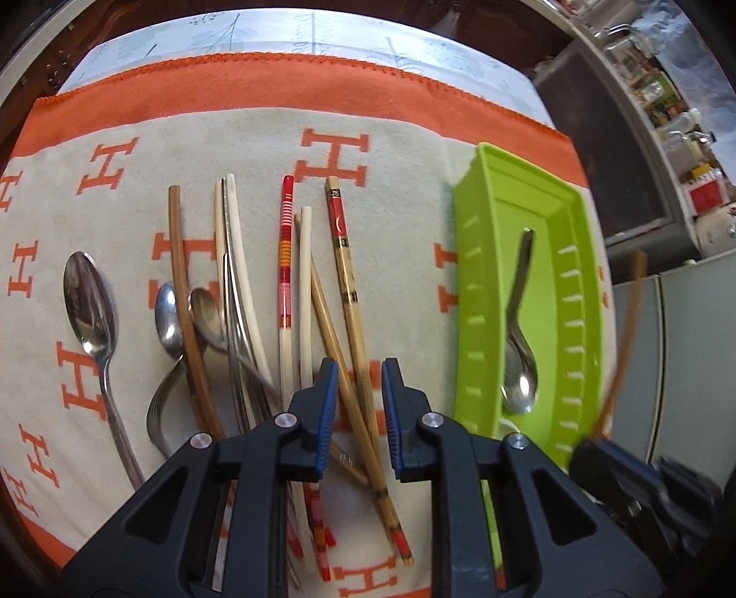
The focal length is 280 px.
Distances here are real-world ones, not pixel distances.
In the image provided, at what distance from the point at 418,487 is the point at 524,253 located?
0.499 feet

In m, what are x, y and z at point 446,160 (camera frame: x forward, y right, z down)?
(0.189, 0.064, -0.096)

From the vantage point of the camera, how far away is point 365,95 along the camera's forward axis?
0.182m

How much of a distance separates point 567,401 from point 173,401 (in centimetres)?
26.6

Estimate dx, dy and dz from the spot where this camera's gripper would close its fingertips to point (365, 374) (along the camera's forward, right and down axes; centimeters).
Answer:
(1.2, 0.2, 0.9)

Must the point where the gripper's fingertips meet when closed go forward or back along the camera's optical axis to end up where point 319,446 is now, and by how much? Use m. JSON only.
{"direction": "back", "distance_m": 0.062}

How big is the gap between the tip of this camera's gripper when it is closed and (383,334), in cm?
2.8

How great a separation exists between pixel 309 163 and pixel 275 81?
8.7 centimetres

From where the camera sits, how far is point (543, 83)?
0.530 metres

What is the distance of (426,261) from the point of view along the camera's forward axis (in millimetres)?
169

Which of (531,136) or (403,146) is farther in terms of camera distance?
(531,136)

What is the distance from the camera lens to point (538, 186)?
0.171 meters

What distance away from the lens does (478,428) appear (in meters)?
0.128

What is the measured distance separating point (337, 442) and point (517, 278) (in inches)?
5.34

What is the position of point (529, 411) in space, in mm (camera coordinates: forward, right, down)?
(156, 116, 84)

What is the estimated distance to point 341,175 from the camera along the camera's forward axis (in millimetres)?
165

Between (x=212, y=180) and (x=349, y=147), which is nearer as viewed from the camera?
(x=212, y=180)

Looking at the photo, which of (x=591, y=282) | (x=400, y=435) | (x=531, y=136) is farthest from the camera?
(x=531, y=136)

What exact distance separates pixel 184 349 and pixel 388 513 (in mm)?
146

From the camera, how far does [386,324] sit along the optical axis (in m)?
0.155

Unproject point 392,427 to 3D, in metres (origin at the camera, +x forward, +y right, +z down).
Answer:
(0.079, 0.010, 0.042)

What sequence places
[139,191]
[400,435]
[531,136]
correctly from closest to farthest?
[400,435], [139,191], [531,136]

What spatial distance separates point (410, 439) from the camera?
71 millimetres

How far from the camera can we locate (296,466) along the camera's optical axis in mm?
61

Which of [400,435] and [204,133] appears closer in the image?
[400,435]

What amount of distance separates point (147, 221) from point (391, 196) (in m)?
0.152

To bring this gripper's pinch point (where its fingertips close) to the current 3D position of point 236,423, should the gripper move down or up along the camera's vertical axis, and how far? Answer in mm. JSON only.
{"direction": "down", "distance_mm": 35}
